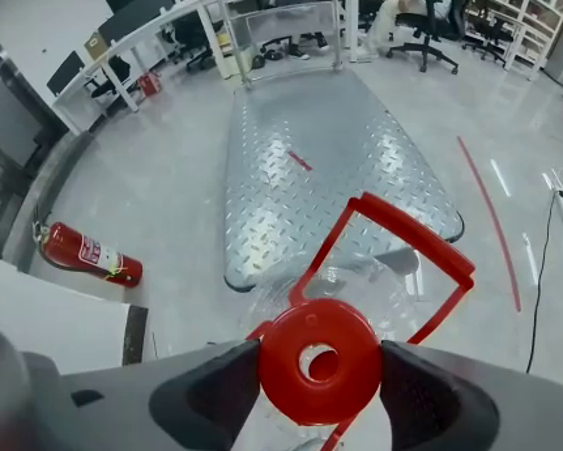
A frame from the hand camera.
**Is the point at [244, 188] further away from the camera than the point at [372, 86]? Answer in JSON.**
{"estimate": false}

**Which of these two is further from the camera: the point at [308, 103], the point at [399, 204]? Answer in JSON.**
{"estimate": "point at [308, 103]"}

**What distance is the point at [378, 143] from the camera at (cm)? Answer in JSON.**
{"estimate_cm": 56}

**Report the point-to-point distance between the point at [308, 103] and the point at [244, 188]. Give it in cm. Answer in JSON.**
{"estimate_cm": 47}

